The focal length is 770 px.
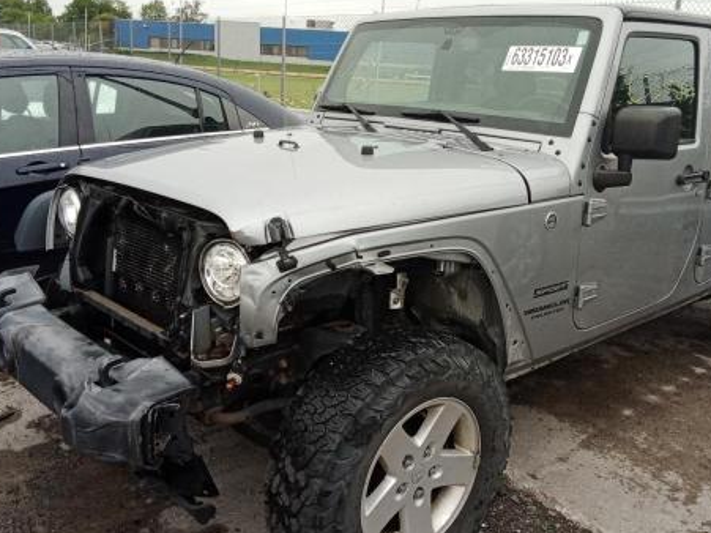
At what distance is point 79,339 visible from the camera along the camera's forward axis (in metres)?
2.50

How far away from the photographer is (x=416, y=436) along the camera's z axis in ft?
8.03

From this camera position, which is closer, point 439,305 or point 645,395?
point 439,305

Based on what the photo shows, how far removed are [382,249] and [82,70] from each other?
3056 millimetres

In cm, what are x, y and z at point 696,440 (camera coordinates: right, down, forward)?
(166, 85, 366)

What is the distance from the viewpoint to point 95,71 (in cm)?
469

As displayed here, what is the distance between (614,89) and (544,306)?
37.3 inches

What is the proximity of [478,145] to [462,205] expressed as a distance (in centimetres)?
62

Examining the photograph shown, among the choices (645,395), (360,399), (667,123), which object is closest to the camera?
(360,399)

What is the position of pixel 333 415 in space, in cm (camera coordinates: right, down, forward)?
(-6, 43, 224)

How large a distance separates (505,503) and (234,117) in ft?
10.7

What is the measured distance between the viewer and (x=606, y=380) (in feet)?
14.0

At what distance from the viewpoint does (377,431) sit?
2.25 meters

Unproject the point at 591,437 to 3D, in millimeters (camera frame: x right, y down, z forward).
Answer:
(1134, 820, 3630)

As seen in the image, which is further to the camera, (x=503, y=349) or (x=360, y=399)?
(x=503, y=349)

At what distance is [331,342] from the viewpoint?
2.52 metres

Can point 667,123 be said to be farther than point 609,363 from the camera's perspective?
No

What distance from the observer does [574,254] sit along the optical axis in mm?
3035

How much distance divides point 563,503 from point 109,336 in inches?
74.7

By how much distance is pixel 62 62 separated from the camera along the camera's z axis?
15.0 ft

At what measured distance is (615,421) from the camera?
3807mm

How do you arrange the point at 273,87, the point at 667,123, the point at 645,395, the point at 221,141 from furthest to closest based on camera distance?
the point at 273,87 → the point at 645,395 → the point at 221,141 → the point at 667,123

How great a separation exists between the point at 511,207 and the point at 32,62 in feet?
10.3
